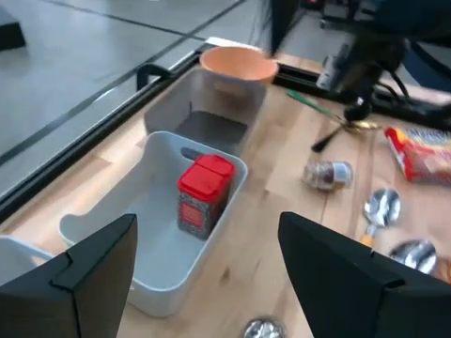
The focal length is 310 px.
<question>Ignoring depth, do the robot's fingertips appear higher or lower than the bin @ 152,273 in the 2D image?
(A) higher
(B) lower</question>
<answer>(A) higher</answer>
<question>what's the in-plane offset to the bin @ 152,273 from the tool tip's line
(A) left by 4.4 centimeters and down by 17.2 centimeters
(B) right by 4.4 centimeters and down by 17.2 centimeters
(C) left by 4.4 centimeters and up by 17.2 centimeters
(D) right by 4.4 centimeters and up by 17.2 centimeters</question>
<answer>(A) left by 4.4 centimeters and down by 17.2 centimeters</answer>
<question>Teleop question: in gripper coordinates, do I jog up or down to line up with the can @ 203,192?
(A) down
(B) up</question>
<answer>(A) down</answer>
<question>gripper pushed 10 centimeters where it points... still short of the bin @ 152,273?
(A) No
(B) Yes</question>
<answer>(B) Yes</answer>
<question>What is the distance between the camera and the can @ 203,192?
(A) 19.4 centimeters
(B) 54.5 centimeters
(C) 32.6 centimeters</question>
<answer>(C) 32.6 centimeters</answer>
